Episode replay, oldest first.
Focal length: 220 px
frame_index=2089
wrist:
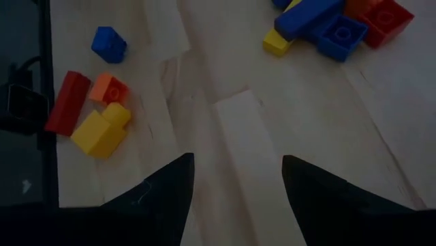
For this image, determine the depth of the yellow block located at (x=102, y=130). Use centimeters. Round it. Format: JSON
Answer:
{"estimate_cm": 22}
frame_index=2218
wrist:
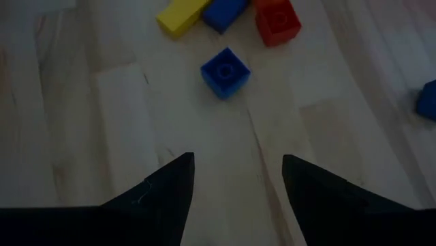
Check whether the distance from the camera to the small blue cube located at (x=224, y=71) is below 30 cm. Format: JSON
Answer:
{"estimate": true}
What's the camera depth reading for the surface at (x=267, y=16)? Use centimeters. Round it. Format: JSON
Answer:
{"estimate_cm": 20}
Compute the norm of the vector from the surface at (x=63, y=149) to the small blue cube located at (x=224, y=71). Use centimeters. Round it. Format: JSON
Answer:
{"estimate_cm": 16}
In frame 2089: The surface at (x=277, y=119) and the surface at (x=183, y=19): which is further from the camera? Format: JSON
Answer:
{"estimate": "surface at (x=183, y=19)"}
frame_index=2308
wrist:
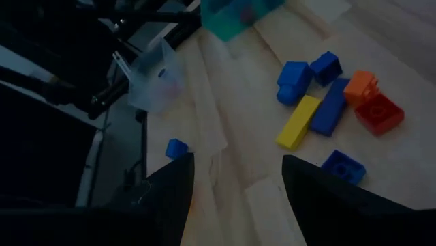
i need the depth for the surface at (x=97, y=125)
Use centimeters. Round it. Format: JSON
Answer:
{"estimate_cm": 299}
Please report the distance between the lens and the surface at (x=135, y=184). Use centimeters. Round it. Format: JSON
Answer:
{"estimate_cm": 44}
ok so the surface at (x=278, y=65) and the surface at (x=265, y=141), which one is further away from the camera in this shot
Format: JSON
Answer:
{"estimate": "surface at (x=278, y=65)"}
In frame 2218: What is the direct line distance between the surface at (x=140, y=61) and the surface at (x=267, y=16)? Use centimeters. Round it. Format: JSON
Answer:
{"estimate_cm": 13}
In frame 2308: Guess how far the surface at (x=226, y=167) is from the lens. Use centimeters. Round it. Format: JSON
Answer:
{"estimate_cm": 34}
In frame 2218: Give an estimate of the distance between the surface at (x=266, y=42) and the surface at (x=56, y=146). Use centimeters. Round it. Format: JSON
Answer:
{"estimate_cm": 22}
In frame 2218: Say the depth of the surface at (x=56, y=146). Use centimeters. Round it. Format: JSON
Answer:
{"estimate_cm": 20}
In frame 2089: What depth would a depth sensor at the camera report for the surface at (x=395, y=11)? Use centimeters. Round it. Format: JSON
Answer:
{"estimate_cm": 20}
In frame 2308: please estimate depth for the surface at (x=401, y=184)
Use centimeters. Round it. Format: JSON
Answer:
{"estimate_cm": 21}
